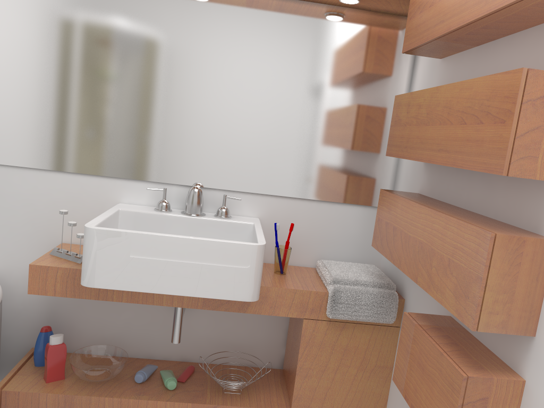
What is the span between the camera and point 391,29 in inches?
84.7

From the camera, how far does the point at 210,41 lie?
210cm

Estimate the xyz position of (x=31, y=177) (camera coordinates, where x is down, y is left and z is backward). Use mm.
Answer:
(-119, 1094, -2140)

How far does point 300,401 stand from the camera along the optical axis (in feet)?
6.63

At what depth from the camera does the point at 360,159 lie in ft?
7.33

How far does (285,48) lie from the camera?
213 centimetres

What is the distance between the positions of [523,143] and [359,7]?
4.15 ft

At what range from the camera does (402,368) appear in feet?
5.03

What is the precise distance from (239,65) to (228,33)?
0.15 m

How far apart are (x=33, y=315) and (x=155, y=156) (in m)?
0.96

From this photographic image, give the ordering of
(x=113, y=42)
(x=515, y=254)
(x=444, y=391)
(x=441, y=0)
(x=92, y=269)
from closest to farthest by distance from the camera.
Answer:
(x=515, y=254), (x=444, y=391), (x=441, y=0), (x=92, y=269), (x=113, y=42)

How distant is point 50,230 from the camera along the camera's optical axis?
85.9 inches

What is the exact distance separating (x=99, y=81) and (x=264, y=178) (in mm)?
856

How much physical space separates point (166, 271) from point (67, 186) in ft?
2.60

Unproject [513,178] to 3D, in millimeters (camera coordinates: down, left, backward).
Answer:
(-72, -677, -1318)

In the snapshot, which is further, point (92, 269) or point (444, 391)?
point (92, 269)

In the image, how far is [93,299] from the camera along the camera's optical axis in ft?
6.18

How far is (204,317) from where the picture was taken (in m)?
2.30

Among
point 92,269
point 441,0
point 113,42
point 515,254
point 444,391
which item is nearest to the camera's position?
point 515,254

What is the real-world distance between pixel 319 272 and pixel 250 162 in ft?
1.98

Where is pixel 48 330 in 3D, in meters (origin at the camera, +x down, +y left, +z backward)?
(0.57, 1.00, -2.12)

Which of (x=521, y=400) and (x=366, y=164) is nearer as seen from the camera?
(x=521, y=400)
